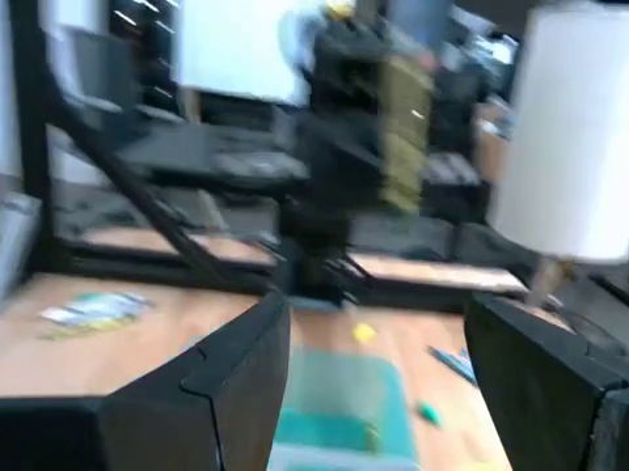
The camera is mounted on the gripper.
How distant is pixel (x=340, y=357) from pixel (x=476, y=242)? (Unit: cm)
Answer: 325.2
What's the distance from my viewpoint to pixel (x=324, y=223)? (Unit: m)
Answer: 0.566
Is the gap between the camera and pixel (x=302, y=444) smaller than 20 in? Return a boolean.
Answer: True
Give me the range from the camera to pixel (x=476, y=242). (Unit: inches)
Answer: 133.3
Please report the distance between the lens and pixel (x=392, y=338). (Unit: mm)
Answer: 556
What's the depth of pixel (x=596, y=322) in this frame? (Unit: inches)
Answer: 96.1
